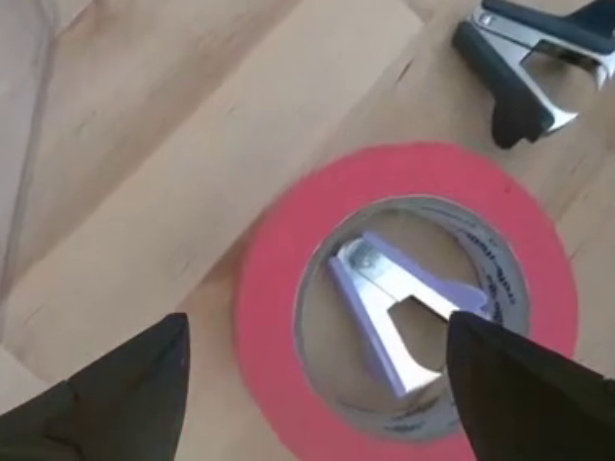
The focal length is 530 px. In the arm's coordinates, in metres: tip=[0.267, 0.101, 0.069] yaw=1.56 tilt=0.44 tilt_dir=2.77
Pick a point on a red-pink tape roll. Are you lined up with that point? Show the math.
Red-pink tape roll: at (295, 373)
Going straight down, the gripper lands at: (278, 312)
Error right in the picture ≈ 0.006 m
Error up in the picture ≈ -0.019 m
Picture right, in the arm's axes = (cos(yaw), sin(yaw)) = (cos(1.56), sin(1.56)) = (0.011, 1.000)
Picture up, in the arm's axes = (-sin(yaw), cos(yaw)) = (-1.000, 0.011)
Move = error right * picture right + error up * picture up = 0.006 * (0.011, 1.000) + (-0.019) * (-1.000, 0.011) = (0.019, 0.006) m
New position = tip + move = (0.267, 0.101) + (0.019, 0.006) = (0.286, 0.107) m
Length of the move = sqrt(0.019^2 + 0.006^2) = 0.01992 m
Lined up (within 0.02 m)? 0.01992 < 0.02, so yes
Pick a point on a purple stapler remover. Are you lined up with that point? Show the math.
Purple stapler remover: at (371, 284)
Going straight down, the gripper lands at: (278, 312)
Error right in the picture ≈ 0.035 m
Error up in the picture ≈ 0.009 m
Picture right, in the arm's axes = (cos(yaw), sin(yaw)) = (cos(1.56), sin(1.56)) = (0.011, 1.000)
Picture up, in the arm's axes = (-sin(yaw), cos(yaw)) = (-1.000, 0.011)
Move = error right * picture right + error up * picture up = 0.035 * (0.011, 1.000) + 0.009 * (-1.000, 0.011) = (-0.009, 0.035) m
New position = tip + move = (0.267, 0.101) + (-0.009, 0.035) = (0.258, 0.136) m
Length of the move = sqrt((-0.009)^2 + 0.035^2) = 0.036 m
Lined up (within 0.02 m)? 0.036 >= 0.02, so no
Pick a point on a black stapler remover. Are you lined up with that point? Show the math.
Black stapler remover: at (505, 72)
Going straight down, the gripper lands at: (278, 312)
Error right in the picture ≈ 0.084 m
Error up in the picture ≈ 0.086 m
Picture right, in the arm's axes = (cos(yaw), sin(yaw)) = (cos(1.56), sin(1.56)) = (0.011, 1.000)
Picture up, in the arm's axes = (-sin(yaw), cos(yaw)) = (-1.000, 0.011)
Move = error right * picture right + error up * picture up = 0.084 * (0.011, 1.000) + 0.086 * (-1.000, 0.011) = (-0.085, 0.085) m
New position = tip + move = (0.267, 0.101) + (-0.085, 0.085) = (0.182, 0.186) m
Length of the move = sqrt((-0.085)^2 + 0.085^2) = 0.120 m
Lined up (within 0.02 m)? 0.120 >= 0.02, so no
